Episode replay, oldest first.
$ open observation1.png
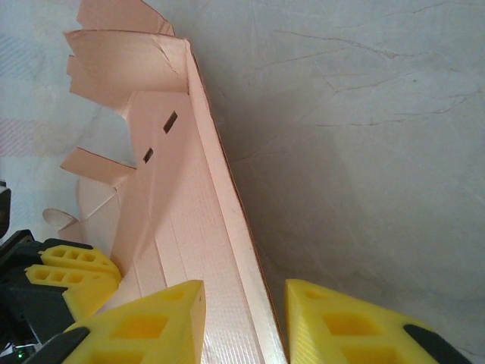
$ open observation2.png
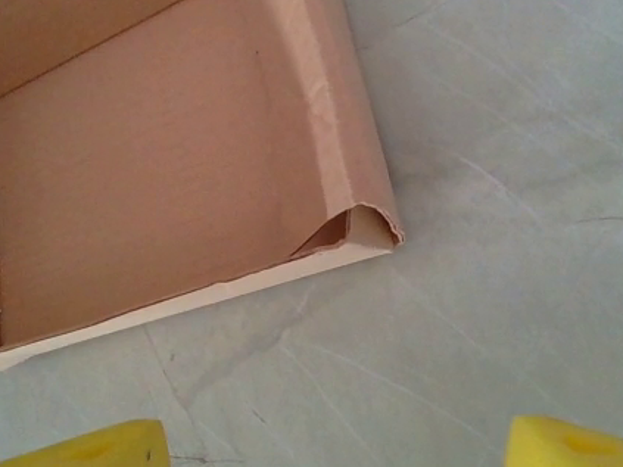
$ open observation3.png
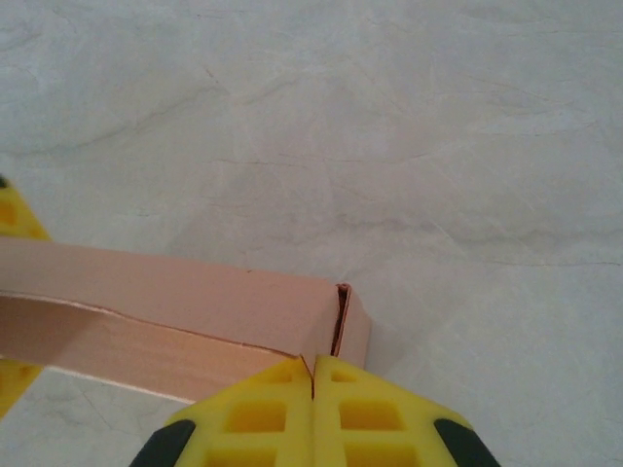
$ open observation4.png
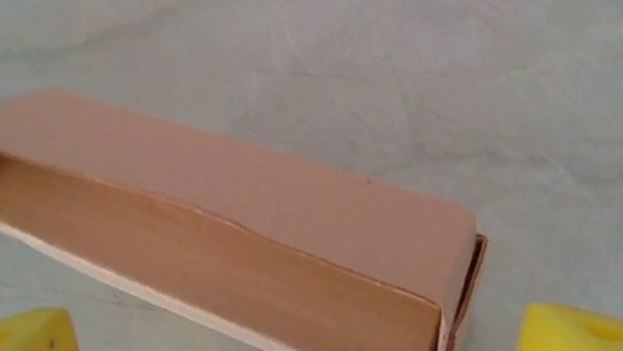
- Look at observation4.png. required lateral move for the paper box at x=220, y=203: Left
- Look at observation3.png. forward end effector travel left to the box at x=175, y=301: 1.9 cm
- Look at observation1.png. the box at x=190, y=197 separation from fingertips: 8.5 cm
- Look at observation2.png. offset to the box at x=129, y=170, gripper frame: 6.8 cm left; 0.5 cm up; 11.3 cm forward
